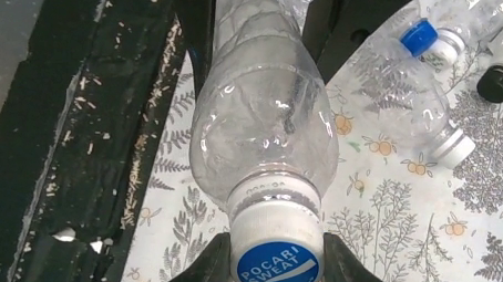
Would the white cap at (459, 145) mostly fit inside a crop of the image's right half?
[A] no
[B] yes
B
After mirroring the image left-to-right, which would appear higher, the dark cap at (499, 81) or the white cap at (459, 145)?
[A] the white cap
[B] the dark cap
B
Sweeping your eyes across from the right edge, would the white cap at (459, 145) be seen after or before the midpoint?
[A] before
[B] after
A
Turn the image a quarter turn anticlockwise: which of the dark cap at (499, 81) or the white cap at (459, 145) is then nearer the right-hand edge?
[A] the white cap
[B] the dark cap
A
